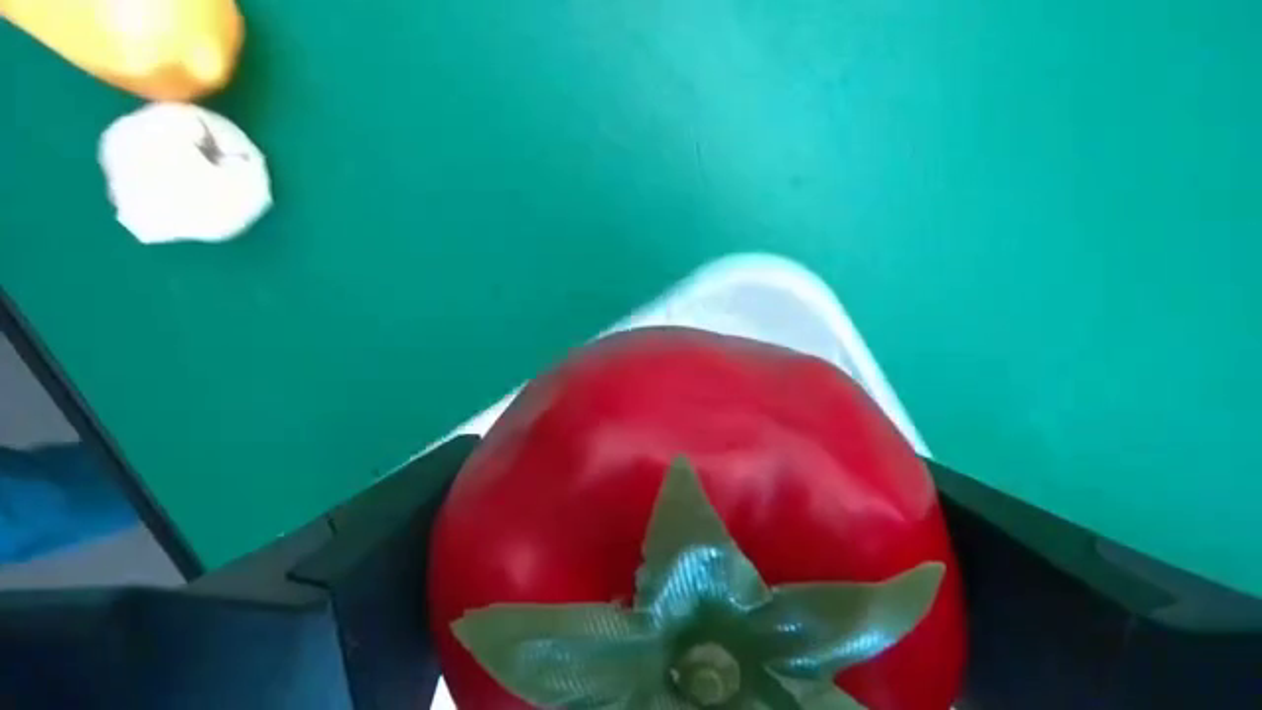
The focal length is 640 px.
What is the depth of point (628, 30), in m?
0.218
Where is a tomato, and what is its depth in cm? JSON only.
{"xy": [659, 395], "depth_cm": 7.4}
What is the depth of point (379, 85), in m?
0.228
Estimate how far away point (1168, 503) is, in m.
0.238
